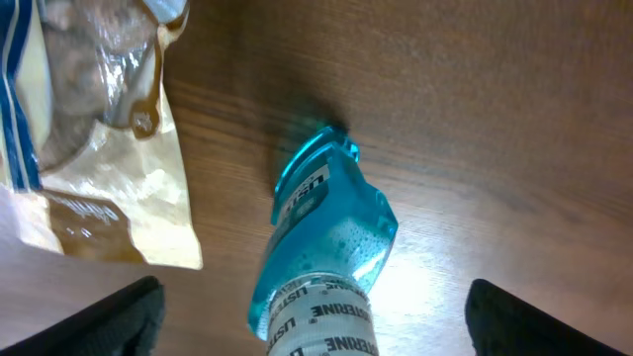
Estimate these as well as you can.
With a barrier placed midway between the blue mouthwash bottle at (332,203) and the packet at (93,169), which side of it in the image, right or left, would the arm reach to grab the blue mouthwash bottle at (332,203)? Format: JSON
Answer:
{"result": "right"}
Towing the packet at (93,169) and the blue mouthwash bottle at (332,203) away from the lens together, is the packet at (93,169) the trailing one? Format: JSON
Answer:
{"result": "no"}
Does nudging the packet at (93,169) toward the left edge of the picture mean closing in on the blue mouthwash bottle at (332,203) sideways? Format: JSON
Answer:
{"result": "no"}
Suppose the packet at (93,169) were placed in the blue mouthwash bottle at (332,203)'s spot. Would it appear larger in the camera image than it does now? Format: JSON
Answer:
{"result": "yes"}
